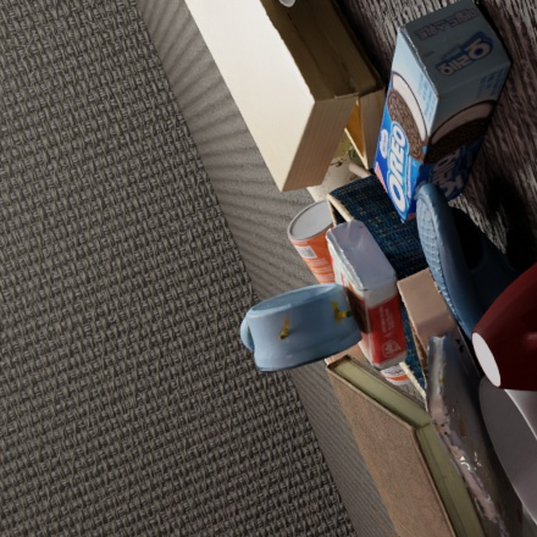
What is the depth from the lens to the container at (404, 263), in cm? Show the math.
Opposite edges: (347, 182), (427, 382)
Actual span across the view ≈ 19.5 cm
Apparent span = sqrt((427 - 347)^2 + (382 - 182)^2) = 215 px
Focal length ≈ 1120 px
Depth = focal length * actual span / apparent span = 1120 * 19.5 / 215 = 101.6 cm
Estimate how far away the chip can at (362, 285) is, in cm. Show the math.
Opposite edges: (304, 208), (417, 382)
Actual span across the view ≈ 21.4 cm
Apparent span = sqrt((417 - 304)^2 + (382 - 208)^2) = 207 px
Depth = focal length * actual span / apparent span = 1120 * 21.4 / 207 = 115.8 cm
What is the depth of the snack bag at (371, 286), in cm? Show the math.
Opposite edges: (344, 223), (399, 364)
Actual span across the view ≈ 12.6 cm
Apparent span = sqrt((399 - 344)^2 + (364 - 223)^2) = 151 px
Depth = focal length * actual span / apparent span = 1120 * 12.6 / 151 = 93.5 cm
